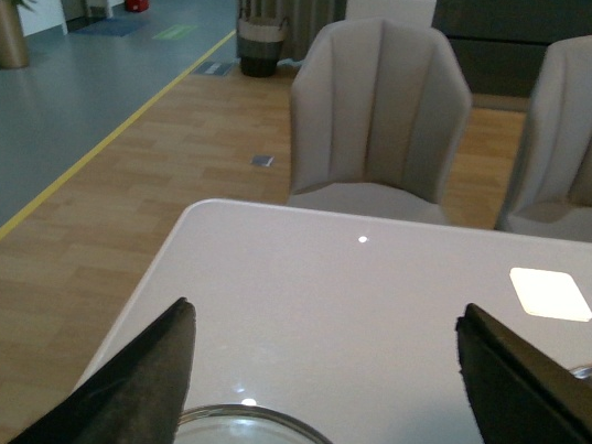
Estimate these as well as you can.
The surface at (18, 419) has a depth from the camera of 119.6cm.
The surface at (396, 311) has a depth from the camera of 53.8cm.
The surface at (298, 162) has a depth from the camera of 129.0cm.
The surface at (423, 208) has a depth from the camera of 127.9cm.
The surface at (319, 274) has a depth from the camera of 58.3cm.
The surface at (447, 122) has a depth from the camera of 118.2cm.
